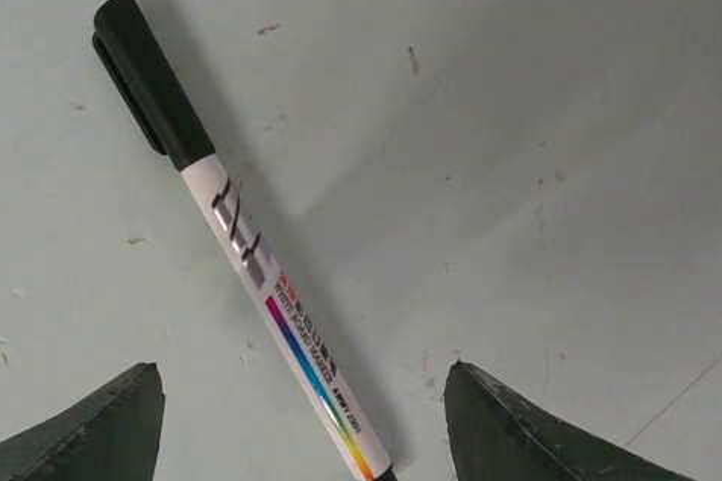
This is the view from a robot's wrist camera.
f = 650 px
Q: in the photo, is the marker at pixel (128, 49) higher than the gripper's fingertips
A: yes
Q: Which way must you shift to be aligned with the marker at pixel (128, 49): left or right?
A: left
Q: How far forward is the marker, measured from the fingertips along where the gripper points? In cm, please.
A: 6.1 cm
